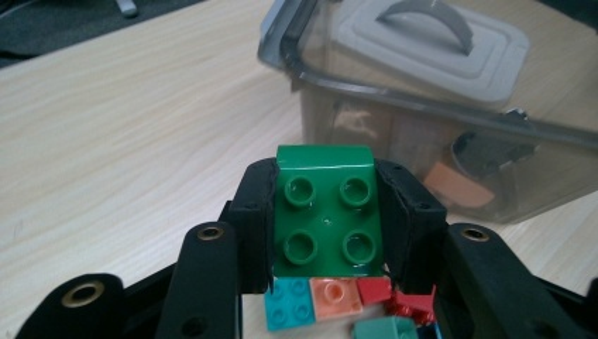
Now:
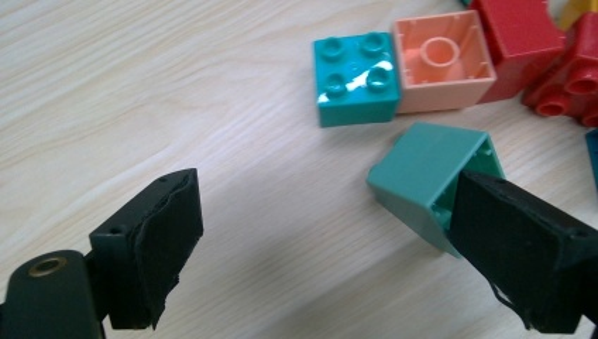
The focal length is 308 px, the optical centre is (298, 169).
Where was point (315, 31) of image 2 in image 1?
hidden
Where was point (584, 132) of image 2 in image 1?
[416, 327]
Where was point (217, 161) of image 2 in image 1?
out of view
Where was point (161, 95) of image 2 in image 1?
hidden
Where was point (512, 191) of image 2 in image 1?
on the gripper
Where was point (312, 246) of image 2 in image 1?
out of view
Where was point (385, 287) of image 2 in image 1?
out of view
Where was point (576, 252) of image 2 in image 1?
out of view
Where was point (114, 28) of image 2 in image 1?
[118, 258]
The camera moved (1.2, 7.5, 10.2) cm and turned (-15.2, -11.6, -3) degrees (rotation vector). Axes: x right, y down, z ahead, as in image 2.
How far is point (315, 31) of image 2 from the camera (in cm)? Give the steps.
Match in image 1: hidden, so can't triangulate
Depth by eye: about 15.3 cm
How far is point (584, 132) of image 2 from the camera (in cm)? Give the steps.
Match in image 1: (416, 327)
Lens distortion: small
Corrected for the turn = (416, 327) rotated by (15.2, 11.6, 3) degrees = (472, 251)
Disparity in y = 251 - 132 = 119 px
Pixels from centre = 251 - 169 = 82 px
Depth = (focal length * move down - pixels from centre * move ahead) / disparity = (308 * 7.5 - 82 * 10.2) / 119 = (2310 - 836.4) / 119 = 1473.6 / 119 = 12.4 cm
